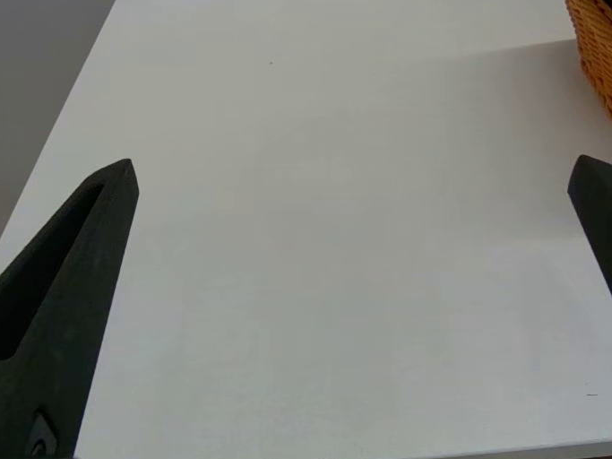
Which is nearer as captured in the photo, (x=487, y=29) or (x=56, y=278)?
(x=56, y=278)

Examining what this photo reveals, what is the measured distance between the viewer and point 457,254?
1.131 ft

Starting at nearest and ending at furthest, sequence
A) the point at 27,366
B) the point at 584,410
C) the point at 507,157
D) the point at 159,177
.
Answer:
1. the point at 27,366
2. the point at 584,410
3. the point at 507,157
4. the point at 159,177

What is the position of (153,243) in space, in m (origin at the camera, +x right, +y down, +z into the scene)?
(-0.101, 0.009, 0.386)

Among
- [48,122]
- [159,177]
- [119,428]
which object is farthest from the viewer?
[48,122]

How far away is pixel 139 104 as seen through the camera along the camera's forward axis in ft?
1.637

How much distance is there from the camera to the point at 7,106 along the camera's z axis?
0.776 m

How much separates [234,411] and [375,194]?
167mm

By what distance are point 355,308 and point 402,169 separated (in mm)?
117

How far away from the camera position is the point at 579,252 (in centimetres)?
33.2

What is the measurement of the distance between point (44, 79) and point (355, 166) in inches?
20.78

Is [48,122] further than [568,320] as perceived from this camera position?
Yes

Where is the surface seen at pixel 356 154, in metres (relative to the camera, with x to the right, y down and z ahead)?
(0.036, -0.054, 0.415)

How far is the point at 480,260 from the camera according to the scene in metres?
0.339

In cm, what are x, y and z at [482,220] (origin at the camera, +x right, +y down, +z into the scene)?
(11.0, -0.6, 35.9)

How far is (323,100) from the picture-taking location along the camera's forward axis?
1.523 ft

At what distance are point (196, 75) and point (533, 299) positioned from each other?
347 millimetres

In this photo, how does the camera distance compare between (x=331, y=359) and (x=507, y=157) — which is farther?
(x=507, y=157)

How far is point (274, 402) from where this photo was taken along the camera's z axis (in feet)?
0.984

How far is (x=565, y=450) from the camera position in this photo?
267mm

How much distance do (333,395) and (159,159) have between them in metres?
0.238

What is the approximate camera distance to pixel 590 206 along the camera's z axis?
0.116 metres

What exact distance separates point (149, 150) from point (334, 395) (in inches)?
10.04
